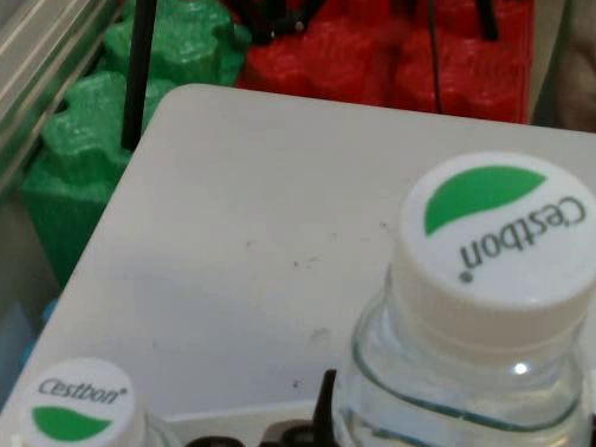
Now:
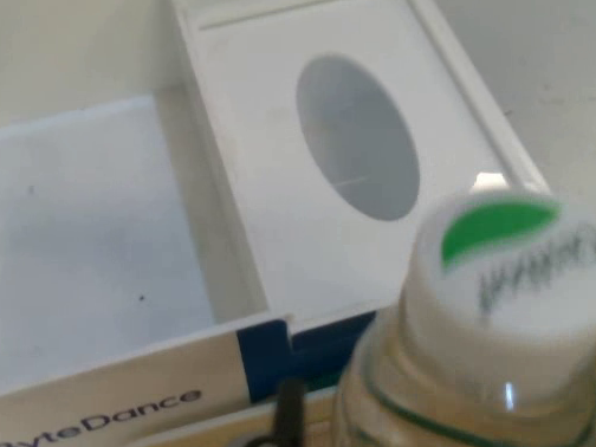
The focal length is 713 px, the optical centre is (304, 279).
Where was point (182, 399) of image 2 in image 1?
out of view
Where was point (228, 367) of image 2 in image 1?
out of view
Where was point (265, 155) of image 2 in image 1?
out of view
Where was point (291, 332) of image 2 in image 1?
out of view
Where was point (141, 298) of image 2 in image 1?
out of view
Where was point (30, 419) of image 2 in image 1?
out of view
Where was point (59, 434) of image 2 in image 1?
out of view
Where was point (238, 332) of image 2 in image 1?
out of view
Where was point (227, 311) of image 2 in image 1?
out of view
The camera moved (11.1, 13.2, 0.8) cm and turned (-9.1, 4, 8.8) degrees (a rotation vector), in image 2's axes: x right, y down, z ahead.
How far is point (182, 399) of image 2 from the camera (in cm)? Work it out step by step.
In image 1: out of view, so can't triangulate
Depth: about 26.1 cm
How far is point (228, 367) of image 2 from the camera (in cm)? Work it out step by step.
In image 1: out of view, so can't triangulate
Depth: about 25.0 cm
